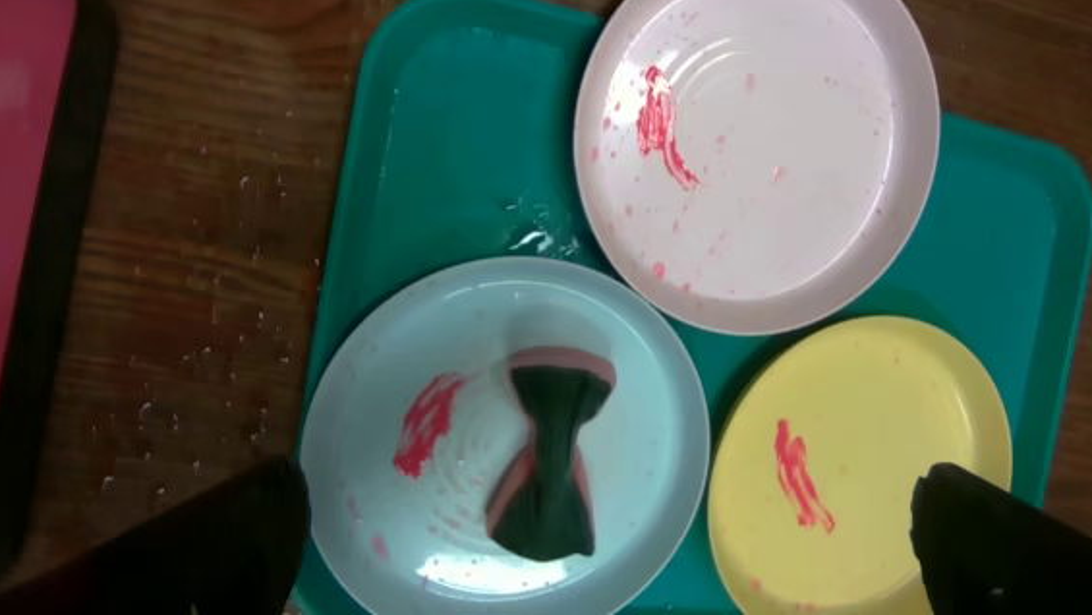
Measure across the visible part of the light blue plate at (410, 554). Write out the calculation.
Actual size ≈ 18.7 cm
Edges: (304, 436), (708, 436)
Size in pixels = 708 - 304 = 404 px
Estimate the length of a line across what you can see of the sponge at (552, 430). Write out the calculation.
Actual size ≈ 9.5 cm
Edges: (537, 560), (562, 349)
Size in pixels = sqrt((562 - 537)^2 + (560 - 349)^2) = 212 px
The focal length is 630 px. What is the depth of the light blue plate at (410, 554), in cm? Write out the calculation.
Depth = focal length * actual size / size in pixels = 630 * 18.7 / 404 = 29.2 cm
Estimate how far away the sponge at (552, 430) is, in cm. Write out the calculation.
Depth = focal length * actual size / size in pixels = 630 * 9.5 / 212 = 28.2 cm
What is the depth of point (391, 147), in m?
0.284
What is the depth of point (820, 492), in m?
0.349
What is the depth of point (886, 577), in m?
0.366
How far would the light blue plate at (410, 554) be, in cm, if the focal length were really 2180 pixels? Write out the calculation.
Depth = focal length * actual size / size in pixels = 2180 * 18.7 / 404 = 100.9 cm
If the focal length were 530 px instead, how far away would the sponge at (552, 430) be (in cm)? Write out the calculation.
Depth = focal length * actual size / size in pixels = 530 * 9.5 / 212 = 23.8 cm
